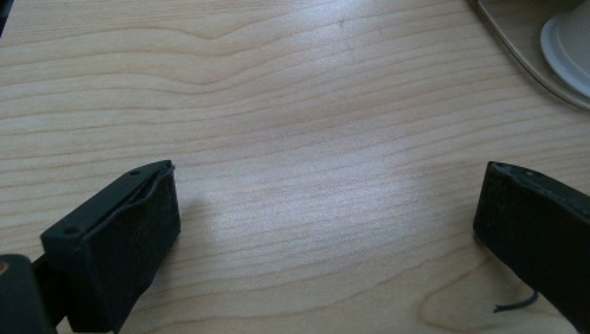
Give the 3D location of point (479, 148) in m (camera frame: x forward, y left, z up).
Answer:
(0.112, -0.069, 0.007)

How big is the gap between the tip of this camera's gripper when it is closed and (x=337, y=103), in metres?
0.034

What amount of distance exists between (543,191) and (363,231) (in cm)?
4.9

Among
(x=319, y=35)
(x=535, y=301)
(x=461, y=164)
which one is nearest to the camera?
(x=535, y=301)

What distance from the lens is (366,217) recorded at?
4.01 inches

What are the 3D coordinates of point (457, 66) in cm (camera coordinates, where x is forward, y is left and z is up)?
(12.8, -6.9, 4.3)

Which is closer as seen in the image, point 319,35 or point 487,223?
point 487,223

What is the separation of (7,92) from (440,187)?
0.176 m

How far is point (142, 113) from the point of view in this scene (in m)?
0.120

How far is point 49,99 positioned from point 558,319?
18.9 centimetres

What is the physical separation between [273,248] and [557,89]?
0.127 meters

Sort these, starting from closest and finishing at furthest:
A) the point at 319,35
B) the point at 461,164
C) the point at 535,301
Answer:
the point at 535,301, the point at 461,164, the point at 319,35

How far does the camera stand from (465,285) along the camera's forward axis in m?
0.092

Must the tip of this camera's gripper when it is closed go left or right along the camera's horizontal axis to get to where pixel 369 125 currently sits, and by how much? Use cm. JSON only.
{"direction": "right", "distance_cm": 1.9}

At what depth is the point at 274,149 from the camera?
113 millimetres

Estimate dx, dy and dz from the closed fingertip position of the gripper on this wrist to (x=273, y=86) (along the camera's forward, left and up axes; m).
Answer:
(0.011, 0.019, 0.040)

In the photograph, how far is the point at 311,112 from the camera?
0.119m

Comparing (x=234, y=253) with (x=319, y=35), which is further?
(x=319, y=35)

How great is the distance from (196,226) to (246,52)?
0.077 meters

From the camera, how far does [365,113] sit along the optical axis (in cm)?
11.8

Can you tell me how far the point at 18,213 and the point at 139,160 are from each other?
0.141 feet

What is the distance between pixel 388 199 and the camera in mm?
104

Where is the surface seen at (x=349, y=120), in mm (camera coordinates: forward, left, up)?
(117, -21, 18)

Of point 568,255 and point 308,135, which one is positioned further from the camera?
point 308,135

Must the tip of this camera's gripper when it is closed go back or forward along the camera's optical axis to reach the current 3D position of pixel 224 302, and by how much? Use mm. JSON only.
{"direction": "back", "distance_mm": 22}

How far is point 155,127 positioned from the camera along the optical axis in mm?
117

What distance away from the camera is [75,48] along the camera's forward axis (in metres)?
0.134
